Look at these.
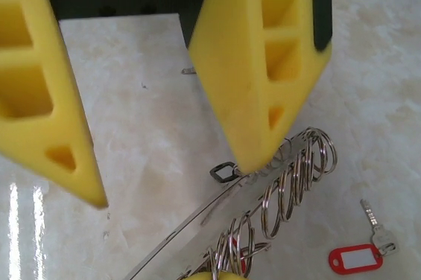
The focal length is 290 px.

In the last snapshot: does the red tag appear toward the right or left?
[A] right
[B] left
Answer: A
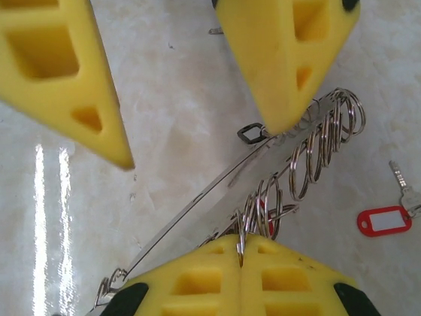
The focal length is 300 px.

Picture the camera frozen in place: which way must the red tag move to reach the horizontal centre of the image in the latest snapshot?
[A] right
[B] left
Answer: B
